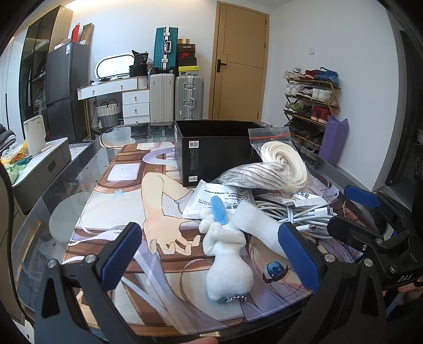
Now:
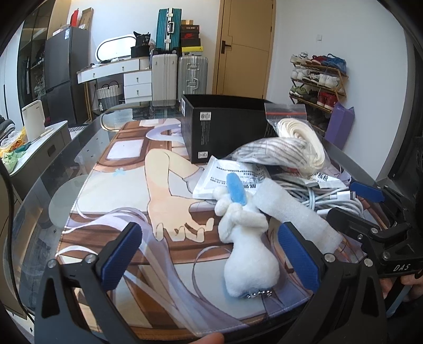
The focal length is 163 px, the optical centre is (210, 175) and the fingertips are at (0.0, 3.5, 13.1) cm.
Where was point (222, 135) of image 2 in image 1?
[210, 160]
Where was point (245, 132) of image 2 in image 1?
[232, 156]
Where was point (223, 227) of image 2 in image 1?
[206, 243]
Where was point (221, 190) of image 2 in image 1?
[206, 211]
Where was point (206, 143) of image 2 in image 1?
[195, 168]
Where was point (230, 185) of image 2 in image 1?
[213, 206]
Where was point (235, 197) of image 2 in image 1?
[218, 217]
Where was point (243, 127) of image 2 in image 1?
[230, 152]
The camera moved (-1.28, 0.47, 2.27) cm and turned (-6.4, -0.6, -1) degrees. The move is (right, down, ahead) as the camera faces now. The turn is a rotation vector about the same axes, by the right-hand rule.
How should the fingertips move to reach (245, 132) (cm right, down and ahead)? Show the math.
In image 1: (232, 156)
Lens distortion: too large to triangulate
Depth ~ 20.8 cm
Right of the camera ~ 4.7 cm
Down from the camera ~ -5.7 cm
Offset = (right, down, depth) - fingertips = (4.7, -5.7, 20.8) - (0.0, 3.5, 13.1) = (4.7, -9.2, 7.7) cm
Would closing now pinch that exact spot? no
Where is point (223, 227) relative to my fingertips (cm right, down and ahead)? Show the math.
In image 1: (206, 243)
Lens distortion: small
With the camera's turn undone = (206, 243) rotated by (6.4, 0.6, 1) degrees = (207, 222)
Disparity in x = 207 - 223 = -16 px
Pixels from centre = 207 - 210 = -3 px
Depth = (focal length * move right - pixels from centre * move ahead) / disparity = (163 * (-1.28) - (-3) * 2.27) / (-16) = (-208.64 - (-6.81)) / (-16) = -201.83 / (-16) = 12.6 cm
Right of the camera ~ 1.0 cm
Down from the camera ~ 4.2 cm
Offset = (right, down, depth) - fingertips = (1.0, 4.2, 12.6) - (0.0, 3.5, 13.1) = (1.0, 0.7, -0.5) cm
Would closing now pinch that exact spot? yes
